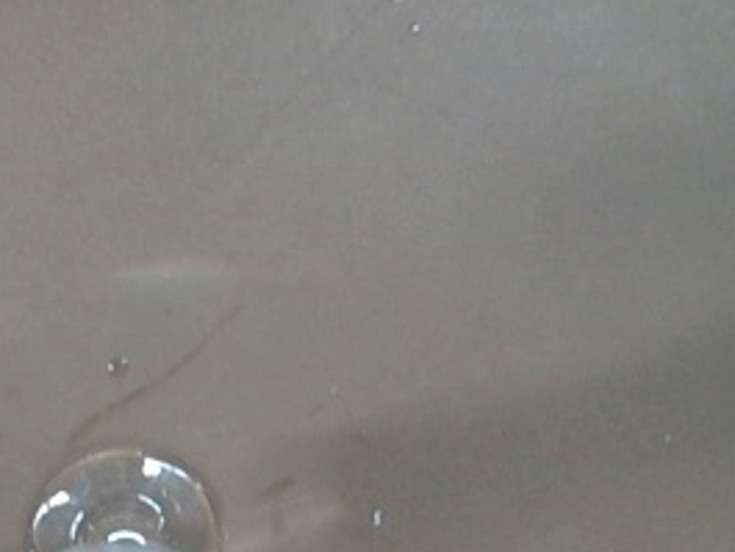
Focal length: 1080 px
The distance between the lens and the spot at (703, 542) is 16.1 in.
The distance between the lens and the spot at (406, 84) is 15.0 in.
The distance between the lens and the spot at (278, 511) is 14.9 in.
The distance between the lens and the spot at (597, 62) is 15.5 in.
